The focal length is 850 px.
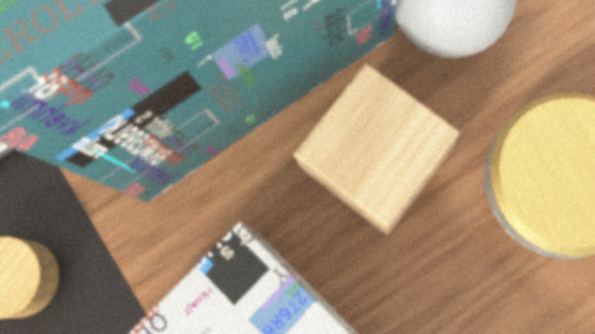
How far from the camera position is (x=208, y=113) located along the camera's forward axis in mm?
407

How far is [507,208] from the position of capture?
0.43 metres

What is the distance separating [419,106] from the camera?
1.374 ft

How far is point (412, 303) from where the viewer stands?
18.22 inches

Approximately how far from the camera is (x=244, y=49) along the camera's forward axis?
0.36 m

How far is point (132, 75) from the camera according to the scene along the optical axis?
31.3cm

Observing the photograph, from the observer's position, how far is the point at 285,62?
407 millimetres

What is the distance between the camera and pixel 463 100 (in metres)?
0.48

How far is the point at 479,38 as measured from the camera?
43.3 centimetres
